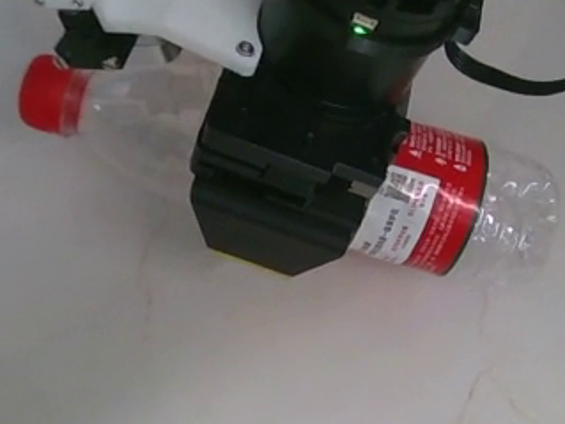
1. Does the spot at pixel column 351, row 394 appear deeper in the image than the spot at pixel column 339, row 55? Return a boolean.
True
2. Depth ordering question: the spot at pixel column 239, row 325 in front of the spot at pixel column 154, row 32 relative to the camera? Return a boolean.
False
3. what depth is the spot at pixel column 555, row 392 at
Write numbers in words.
Three hundred nineteen millimetres
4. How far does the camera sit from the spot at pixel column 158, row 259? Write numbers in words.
Three hundred thirty-four millimetres
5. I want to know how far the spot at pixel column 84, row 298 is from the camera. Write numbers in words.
Three hundred twenty-two millimetres
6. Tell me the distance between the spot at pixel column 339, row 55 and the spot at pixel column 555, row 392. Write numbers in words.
Two hundred five millimetres
